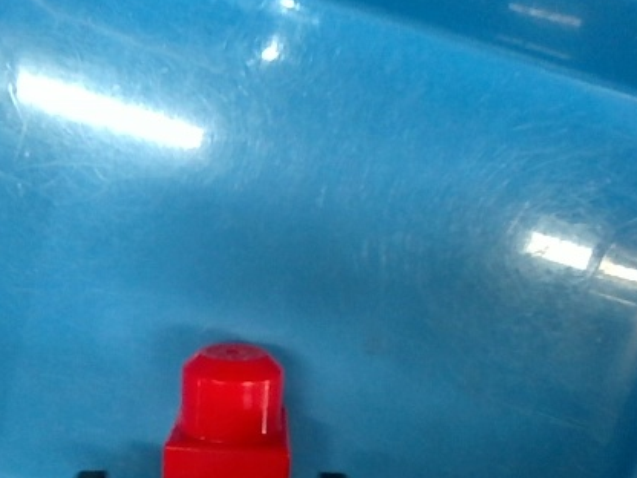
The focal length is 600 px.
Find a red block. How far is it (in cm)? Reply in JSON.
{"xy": [225, 472], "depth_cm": 14.2}
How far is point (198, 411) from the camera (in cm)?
14.4
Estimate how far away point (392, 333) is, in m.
0.166
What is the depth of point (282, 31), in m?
0.151
